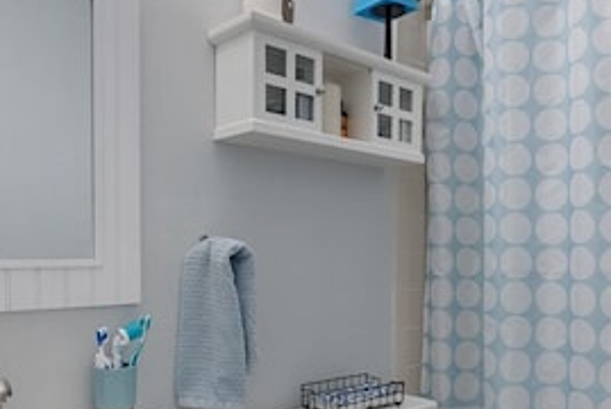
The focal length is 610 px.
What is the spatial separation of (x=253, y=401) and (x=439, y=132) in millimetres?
853

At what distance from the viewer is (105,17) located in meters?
1.19

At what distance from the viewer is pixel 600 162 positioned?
1.35 m

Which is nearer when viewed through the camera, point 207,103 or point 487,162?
point 207,103

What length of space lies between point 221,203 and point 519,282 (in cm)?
73

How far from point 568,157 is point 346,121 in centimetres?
53

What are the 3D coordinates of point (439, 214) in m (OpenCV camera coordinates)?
(0.37, 0.03, 1.64)

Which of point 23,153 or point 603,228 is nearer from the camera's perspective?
point 23,153

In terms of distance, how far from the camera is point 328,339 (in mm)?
1477

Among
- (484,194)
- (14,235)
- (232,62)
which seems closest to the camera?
(14,235)

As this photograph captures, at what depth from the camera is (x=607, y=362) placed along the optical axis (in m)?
1.29

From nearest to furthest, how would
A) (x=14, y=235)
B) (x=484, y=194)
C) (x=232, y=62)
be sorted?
(x=14, y=235) < (x=232, y=62) < (x=484, y=194)

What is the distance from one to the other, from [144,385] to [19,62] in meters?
0.61

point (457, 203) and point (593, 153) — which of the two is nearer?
point (593, 153)

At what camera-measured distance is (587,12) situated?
1.40 meters

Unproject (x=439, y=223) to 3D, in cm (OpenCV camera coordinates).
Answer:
(37, 6, 164)

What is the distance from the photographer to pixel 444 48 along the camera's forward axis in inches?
65.8

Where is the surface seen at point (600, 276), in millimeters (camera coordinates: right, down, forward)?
(667, 164, 1323)

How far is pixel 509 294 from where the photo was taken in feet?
4.76

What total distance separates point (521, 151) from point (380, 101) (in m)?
0.37

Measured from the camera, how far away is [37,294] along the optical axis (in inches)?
42.1

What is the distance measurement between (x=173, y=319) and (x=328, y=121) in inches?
21.9

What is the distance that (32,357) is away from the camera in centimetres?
106
